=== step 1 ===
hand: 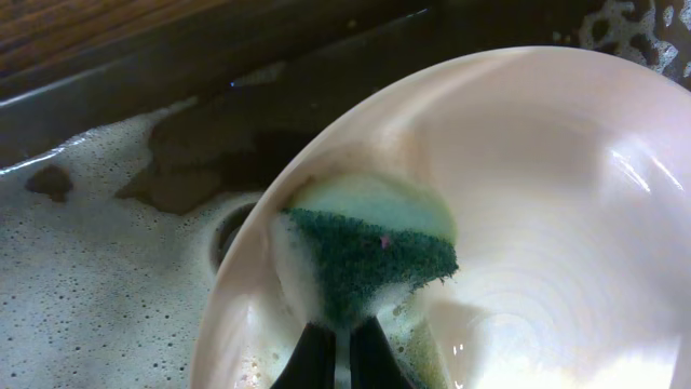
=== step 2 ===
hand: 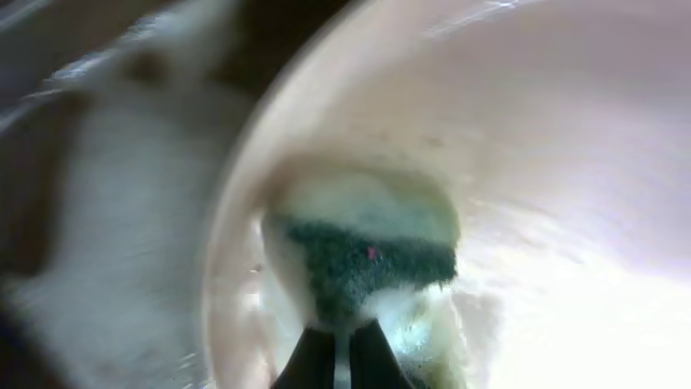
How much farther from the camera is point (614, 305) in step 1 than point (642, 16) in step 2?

31mm

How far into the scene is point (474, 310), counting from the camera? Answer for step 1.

112mm

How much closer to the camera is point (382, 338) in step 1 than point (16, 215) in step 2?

23mm

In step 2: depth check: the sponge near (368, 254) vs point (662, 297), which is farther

point (662, 297)

